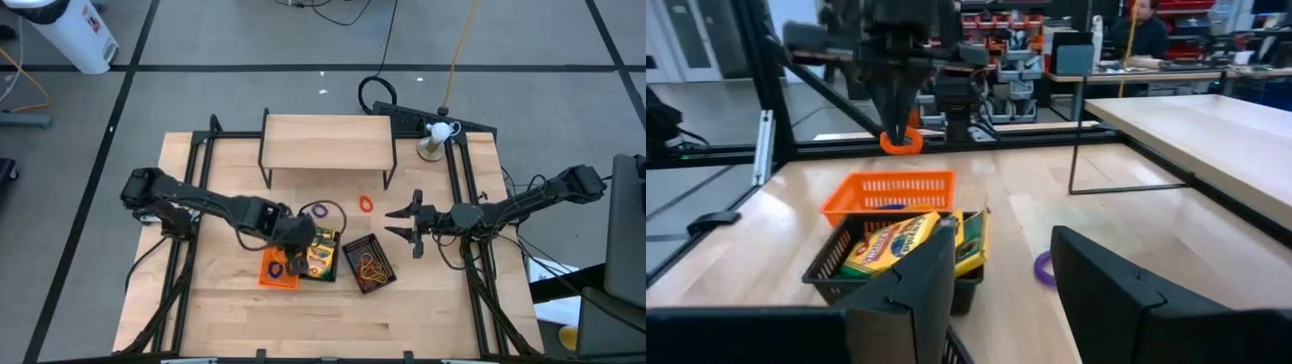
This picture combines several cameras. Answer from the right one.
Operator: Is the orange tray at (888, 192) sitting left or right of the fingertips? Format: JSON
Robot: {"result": "left"}
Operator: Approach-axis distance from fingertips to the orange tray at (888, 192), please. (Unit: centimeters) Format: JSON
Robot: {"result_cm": 34.5}
